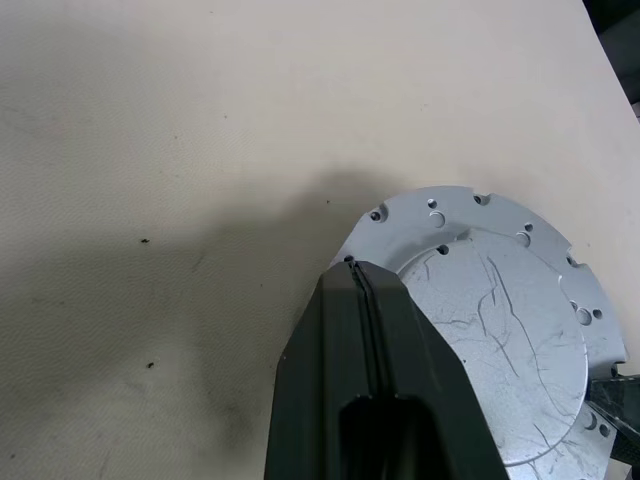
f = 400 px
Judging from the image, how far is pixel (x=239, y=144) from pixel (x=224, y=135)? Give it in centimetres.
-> 0.6 centimetres.
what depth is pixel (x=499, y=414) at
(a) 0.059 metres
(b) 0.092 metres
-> b
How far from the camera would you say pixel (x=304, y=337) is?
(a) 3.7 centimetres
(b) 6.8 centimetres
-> b
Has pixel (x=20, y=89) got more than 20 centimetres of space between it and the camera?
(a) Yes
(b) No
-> b
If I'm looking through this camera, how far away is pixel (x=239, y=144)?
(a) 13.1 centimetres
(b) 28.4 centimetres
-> a
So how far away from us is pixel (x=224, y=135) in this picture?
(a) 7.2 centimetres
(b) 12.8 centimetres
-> b
